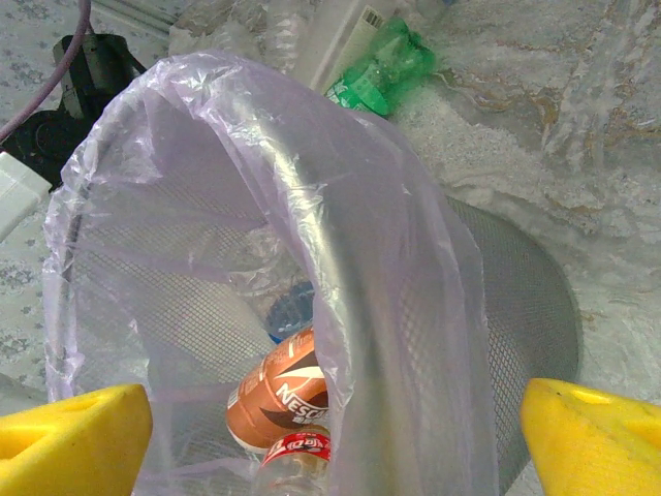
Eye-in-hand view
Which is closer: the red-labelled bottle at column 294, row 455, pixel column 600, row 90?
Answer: The red-labelled bottle at column 294, row 455.
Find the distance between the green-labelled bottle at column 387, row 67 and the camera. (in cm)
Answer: Approximately 37 centimetres.
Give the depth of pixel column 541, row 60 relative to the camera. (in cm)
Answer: Approximately 32 centimetres.
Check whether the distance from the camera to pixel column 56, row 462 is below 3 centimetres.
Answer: No.
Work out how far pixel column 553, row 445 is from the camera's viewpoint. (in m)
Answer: Approximately 0.08 metres.
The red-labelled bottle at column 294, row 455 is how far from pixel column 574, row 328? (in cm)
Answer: Approximately 22 centimetres.
